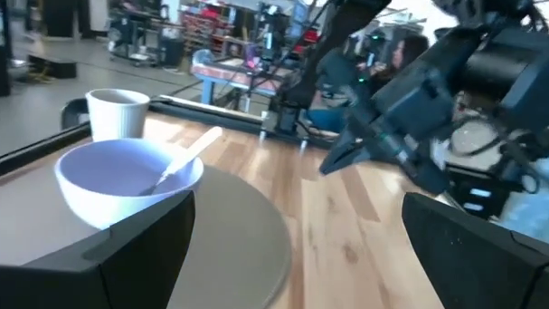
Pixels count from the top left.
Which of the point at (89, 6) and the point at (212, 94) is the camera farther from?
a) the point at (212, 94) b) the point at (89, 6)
b

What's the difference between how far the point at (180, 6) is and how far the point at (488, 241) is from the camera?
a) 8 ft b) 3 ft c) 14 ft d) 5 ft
c

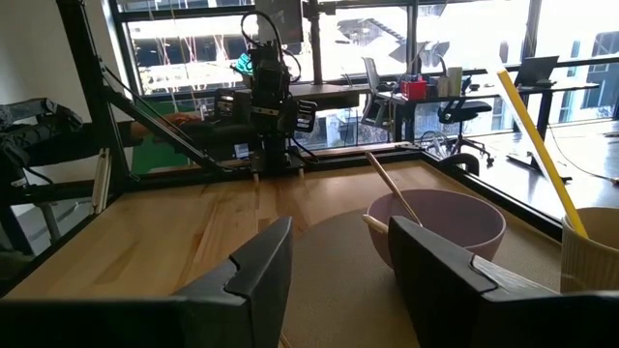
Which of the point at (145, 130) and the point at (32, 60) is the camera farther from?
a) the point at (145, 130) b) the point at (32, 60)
b

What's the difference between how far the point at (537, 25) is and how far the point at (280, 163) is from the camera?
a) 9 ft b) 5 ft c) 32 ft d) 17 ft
a

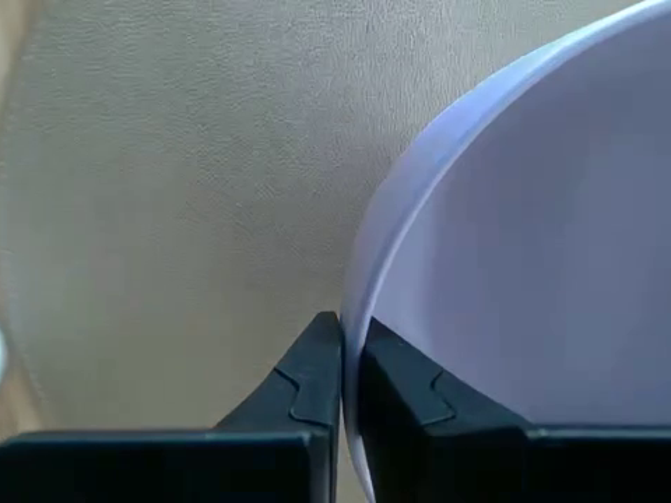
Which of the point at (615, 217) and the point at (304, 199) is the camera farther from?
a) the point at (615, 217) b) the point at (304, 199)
b

